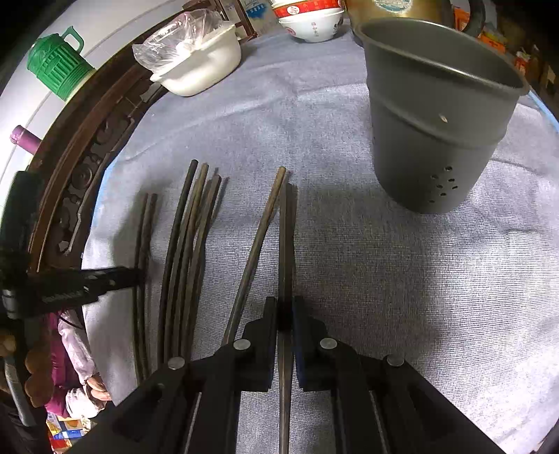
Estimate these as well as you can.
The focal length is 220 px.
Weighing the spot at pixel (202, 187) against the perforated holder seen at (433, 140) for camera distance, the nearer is the perforated holder seen at (433, 140).
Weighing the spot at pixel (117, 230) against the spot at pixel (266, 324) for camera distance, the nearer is the spot at pixel (266, 324).
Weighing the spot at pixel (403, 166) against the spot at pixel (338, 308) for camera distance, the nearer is the spot at pixel (403, 166).
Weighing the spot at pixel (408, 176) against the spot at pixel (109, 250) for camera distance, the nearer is the spot at pixel (408, 176).
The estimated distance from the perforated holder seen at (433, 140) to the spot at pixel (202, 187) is 17.6 centimeters.
